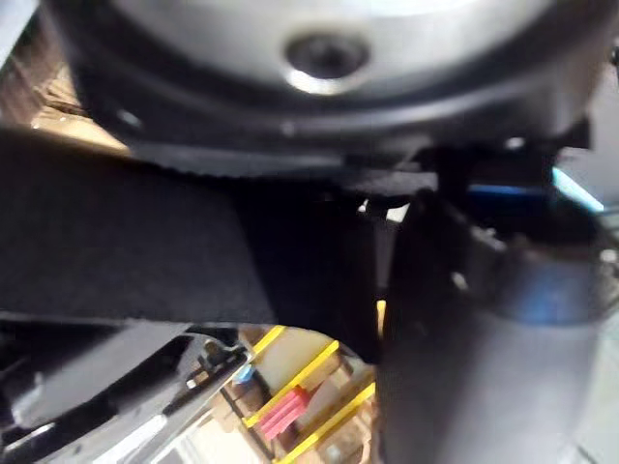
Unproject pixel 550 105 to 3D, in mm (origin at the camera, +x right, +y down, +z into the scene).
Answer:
(36, -22, 45)

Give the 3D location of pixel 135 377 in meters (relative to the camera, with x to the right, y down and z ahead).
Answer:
(-0.082, 0.057, 0.127)

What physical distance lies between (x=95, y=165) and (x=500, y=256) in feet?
0.258

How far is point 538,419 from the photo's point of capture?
1.92 inches

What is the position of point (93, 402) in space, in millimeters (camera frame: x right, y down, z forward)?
(-89, 60, 112)

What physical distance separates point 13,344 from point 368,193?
11.0cm

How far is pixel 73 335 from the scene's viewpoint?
0.275 ft

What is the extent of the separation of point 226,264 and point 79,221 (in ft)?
0.094

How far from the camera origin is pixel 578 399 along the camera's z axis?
0.153 ft

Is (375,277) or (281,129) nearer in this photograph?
(281,129)

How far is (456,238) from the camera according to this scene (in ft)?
0.156

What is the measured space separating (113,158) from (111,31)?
31 mm

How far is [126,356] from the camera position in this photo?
0.095 m

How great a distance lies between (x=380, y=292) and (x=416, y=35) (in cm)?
6.4

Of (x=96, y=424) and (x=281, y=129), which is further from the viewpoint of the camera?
(x=96, y=424)

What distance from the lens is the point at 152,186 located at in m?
0.065

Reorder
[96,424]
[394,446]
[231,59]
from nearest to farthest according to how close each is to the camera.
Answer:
[231,59]
[394,446]
[96,424]

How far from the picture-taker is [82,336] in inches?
3.32

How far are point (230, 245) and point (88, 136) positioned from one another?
0.339 m

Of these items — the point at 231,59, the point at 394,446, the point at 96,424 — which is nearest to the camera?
the point at 231,59

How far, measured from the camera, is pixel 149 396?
130 millimetres

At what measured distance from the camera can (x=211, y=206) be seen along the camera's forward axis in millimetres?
70
